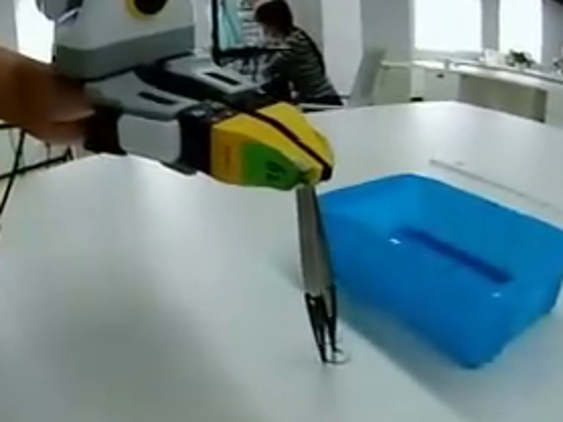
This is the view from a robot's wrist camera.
How much extra distance from the camera does the spot at pixel 480,78 have compared with the spot at pixel 152,124? (Unit: inches) Return JSON.
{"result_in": 106.2}
How much extra distance from the camera does the spot at pixel 480,98 have compared with the spot at pixel 436,228? (Unit: inches) Return JSON.
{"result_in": 101.9}
How much extra distance from the camera does the spot at pixel 543,116 have compared with the spot at pixel 104,311? (Unit: inches) Return JSON.
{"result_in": 95.2}
Distance of the spot at pixel 152,124 relative to the spot at pixel 436,228? (Unit: inches) Return JSON.
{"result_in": 10.1}
What is the depth value of the spot at pixel 116,412? (Unit: inches) Return JSON.
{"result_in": 7.7}
what is distance between the spot at pixel 480,78 and the spot at pixel 104,311
(Unit: inches) Return JSON.
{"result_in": 128.0}
The spot at pixel 116,412 from the spot at pixel 480,98, distance? (Unit: inches) Return JSON.
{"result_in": 130.9}
